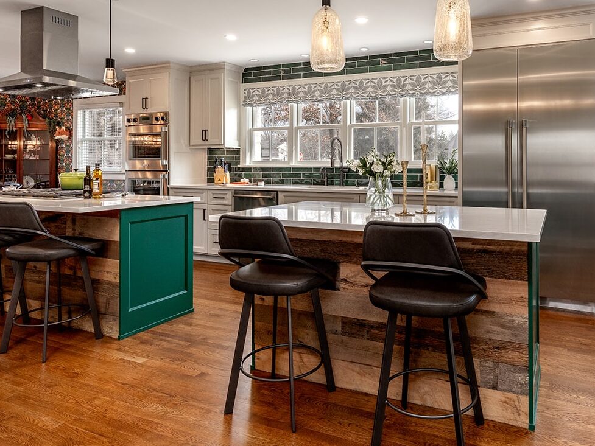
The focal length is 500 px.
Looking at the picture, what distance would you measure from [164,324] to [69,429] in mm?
1505

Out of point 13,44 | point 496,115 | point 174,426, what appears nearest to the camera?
point 174,426

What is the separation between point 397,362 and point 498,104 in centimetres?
277

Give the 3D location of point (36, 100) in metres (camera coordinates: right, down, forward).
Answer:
(-4.35, -2.04, 8.34)

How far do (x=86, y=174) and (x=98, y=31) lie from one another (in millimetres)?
1918

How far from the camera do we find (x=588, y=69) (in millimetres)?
3998

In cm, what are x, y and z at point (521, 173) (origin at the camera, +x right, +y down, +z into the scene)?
(185, -41, 419)

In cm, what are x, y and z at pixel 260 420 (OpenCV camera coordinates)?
(-16, 87, 222)

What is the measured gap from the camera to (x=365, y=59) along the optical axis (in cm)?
580

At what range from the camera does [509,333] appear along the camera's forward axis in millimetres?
2166

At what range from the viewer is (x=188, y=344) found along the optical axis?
3.21 metres

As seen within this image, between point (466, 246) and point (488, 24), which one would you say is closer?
point (466, 246)

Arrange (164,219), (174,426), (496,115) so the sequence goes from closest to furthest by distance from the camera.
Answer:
(174,426), (164,219), (496,115)

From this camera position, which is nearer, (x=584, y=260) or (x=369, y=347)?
(x=369, y=347)

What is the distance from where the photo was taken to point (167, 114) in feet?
20.7

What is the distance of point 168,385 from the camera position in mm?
2587

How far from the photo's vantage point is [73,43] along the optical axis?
4.43 metres

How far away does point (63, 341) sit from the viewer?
325 centimetres

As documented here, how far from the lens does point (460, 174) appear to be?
442cm

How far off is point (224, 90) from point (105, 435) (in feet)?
16.0

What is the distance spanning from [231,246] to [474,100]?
301cm

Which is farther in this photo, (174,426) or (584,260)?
(584,260)

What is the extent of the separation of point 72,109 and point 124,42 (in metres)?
3.29
